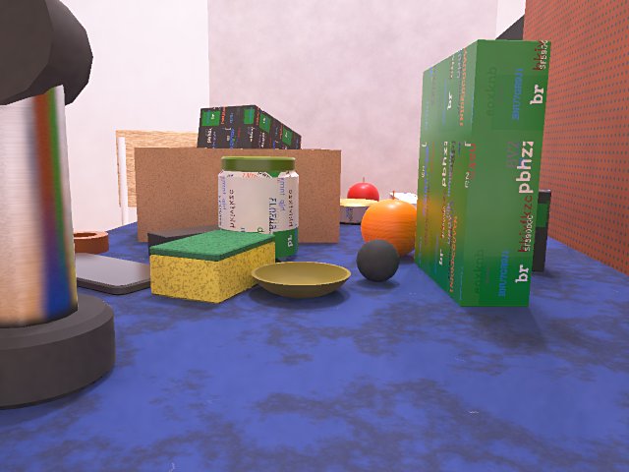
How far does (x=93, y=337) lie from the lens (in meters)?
0.262

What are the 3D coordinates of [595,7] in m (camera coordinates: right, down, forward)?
(0.368, -0.300, 0.679)

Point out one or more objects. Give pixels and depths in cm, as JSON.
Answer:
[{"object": "bowl", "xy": [301, 276], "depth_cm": 47.4}]

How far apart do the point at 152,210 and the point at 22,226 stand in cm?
42.2

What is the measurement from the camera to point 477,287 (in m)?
0.407

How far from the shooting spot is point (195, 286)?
0.412 m

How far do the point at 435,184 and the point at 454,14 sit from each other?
836mm

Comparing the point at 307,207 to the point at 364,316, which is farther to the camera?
the point at 307,207

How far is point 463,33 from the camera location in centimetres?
116.4

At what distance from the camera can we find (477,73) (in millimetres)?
379

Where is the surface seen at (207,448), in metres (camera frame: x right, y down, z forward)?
(-0.044, 0.088, 0.213)

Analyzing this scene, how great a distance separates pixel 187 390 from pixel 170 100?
3201 mm

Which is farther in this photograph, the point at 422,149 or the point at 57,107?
the point at 422,149

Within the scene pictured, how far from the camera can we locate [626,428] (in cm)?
23.4

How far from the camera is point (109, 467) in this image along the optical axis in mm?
200

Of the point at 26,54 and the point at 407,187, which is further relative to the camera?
the point at 407,187

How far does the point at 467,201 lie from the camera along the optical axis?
1.297 feet

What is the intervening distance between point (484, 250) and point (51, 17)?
32.1 cm
